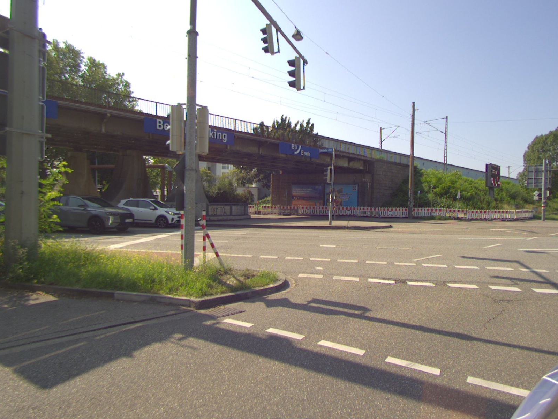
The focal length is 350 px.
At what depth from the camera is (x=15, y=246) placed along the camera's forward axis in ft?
20.5

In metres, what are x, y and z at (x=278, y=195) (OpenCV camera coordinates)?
(-0.09, -1.59, 40.38)

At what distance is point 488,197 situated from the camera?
40635mm

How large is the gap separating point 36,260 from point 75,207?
31.3 feet

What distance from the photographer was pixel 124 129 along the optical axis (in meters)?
21.5

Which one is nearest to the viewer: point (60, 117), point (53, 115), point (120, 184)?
point (53, 115)

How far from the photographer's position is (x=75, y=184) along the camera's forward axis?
25987 millimetres

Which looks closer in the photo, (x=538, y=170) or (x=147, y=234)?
(x=147, y=234)

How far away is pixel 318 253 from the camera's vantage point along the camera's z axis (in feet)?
32.3

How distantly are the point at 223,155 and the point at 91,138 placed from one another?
1064 cm

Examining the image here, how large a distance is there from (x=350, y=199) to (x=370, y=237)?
24.9 metres

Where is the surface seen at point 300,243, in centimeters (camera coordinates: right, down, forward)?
(76, 112, 1212)

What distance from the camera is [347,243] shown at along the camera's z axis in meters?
12.3

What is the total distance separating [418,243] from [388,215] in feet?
85.2

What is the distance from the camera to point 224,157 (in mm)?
35576

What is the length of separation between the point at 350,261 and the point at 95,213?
11.3 m

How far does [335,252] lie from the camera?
397 inches

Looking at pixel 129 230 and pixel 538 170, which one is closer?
pixel 129 230

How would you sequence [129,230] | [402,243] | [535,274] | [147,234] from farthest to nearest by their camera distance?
[129,230], [147,234], [402,243], [535,274]

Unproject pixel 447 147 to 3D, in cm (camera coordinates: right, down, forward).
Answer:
(2459, -875, 5071)

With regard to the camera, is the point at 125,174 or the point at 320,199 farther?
the point at 320,199

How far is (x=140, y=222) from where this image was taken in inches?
709

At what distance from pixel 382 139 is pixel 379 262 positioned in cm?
5376
